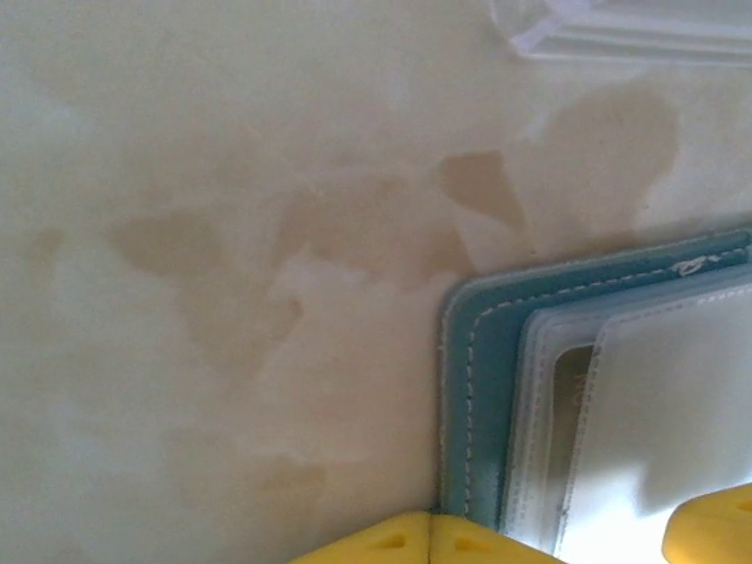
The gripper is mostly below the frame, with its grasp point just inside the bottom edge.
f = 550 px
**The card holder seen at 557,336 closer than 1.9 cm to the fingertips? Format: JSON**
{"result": false}

